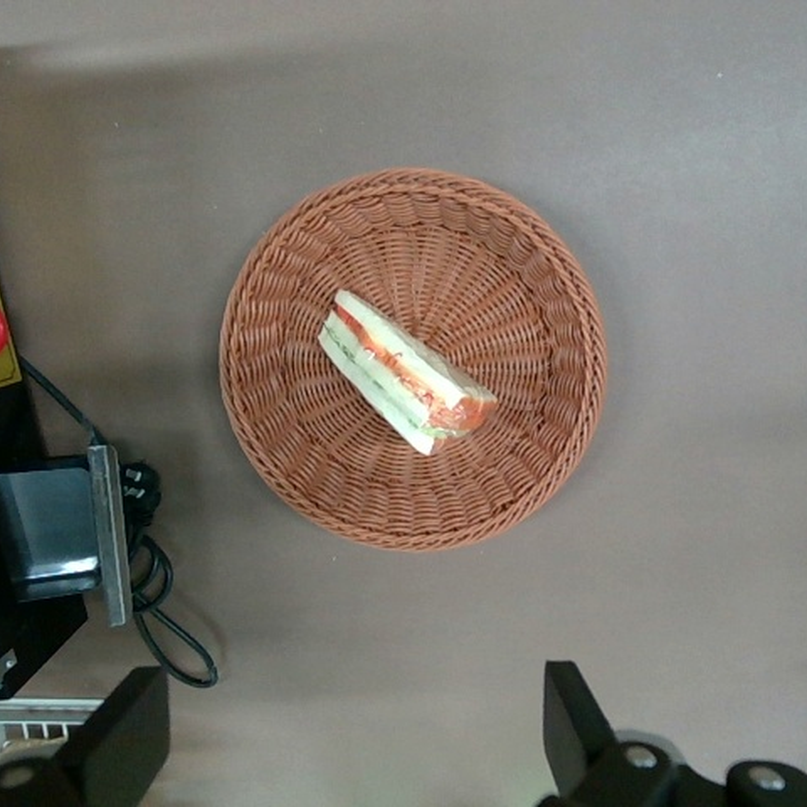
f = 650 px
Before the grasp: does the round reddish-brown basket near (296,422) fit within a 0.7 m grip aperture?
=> Yep.
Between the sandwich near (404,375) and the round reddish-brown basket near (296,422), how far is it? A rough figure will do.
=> Approximately 15 cm.
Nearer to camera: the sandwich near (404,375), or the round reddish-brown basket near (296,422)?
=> The sandwich.
